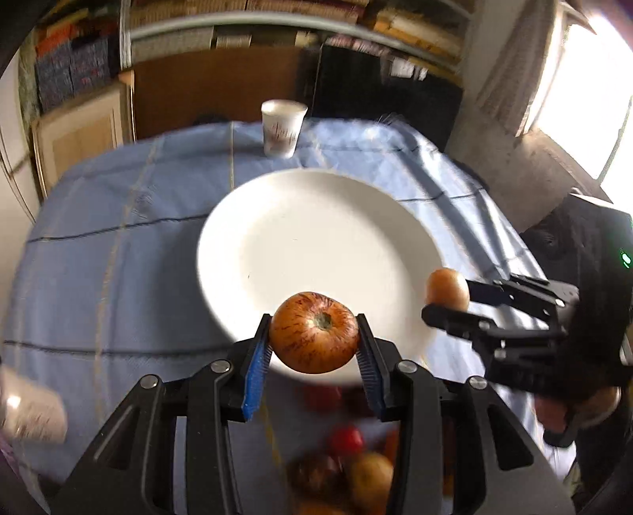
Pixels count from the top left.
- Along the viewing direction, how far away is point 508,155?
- 100.9 centimeters.
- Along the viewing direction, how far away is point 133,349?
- 16.7 centimeters.
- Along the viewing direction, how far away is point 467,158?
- 129.0 centimeters.
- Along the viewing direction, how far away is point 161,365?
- 16.8 centimeters.
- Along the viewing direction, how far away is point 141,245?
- 23.4 centimeters.
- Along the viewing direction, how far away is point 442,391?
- 6.5 centimeters.
